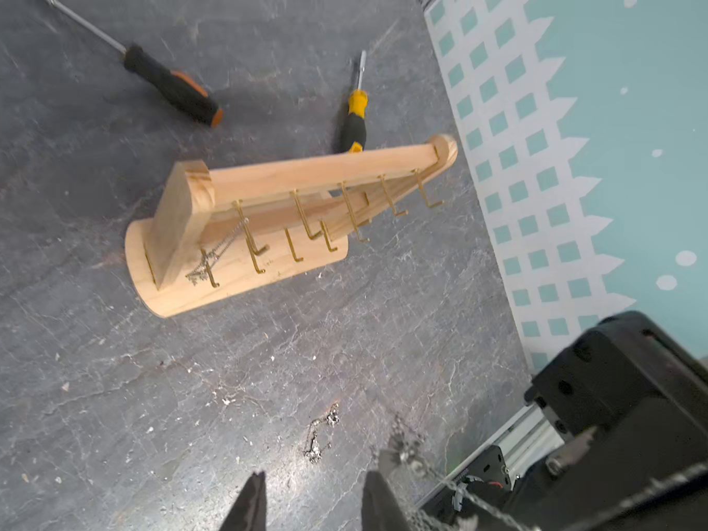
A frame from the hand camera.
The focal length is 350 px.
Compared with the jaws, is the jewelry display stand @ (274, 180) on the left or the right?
For the jewelry display stand @ (274, 180), it's left.
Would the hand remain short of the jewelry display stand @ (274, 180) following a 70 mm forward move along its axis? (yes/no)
Yes
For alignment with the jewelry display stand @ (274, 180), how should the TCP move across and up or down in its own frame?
It's 23 mm to the left and 55 mm up in the gripper's frame.
